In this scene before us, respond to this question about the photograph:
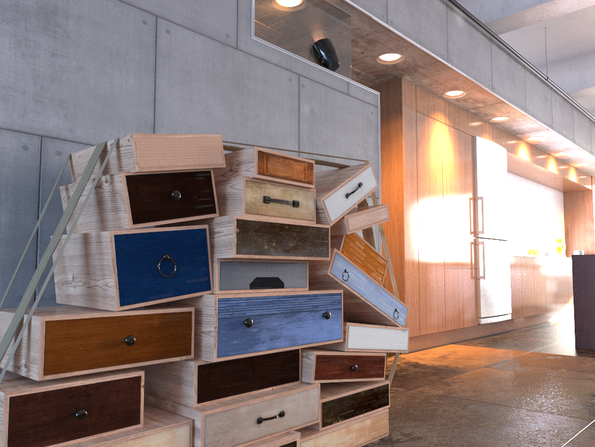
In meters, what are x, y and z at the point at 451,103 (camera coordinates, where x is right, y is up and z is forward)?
(1.50, 1.50, 5.88)

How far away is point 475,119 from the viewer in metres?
6.34

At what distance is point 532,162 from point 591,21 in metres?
2.05

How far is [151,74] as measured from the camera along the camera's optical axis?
2472mm

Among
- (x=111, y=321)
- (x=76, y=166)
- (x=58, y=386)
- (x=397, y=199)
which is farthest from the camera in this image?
(x=397, y=199)

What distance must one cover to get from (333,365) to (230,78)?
1644mm

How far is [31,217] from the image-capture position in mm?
2036

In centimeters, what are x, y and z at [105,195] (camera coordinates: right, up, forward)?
(-70, 13, 169)

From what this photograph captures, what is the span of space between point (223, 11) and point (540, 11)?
391 cm

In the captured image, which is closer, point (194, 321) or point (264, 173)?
point (194, 321)

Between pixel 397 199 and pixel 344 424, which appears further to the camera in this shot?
pixel 397 199

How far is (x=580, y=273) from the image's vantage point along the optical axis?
5.32 m

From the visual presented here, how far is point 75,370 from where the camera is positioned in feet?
4.84

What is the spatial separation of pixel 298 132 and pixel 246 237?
60.1 inches

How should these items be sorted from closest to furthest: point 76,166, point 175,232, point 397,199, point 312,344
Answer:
point 175,232
point 76,166
point 312,344
point 397,199

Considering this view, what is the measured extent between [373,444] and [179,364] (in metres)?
1.03

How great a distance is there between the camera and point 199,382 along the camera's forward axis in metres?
1.76

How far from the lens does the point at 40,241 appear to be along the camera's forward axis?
206 cm

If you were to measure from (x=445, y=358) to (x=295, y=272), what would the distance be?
3.01 metres

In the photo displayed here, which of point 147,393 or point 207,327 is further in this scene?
point 147,393

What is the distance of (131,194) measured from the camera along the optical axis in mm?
1628

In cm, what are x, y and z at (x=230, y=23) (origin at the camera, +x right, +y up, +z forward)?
(-49, 117, 286)

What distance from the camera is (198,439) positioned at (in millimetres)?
1686
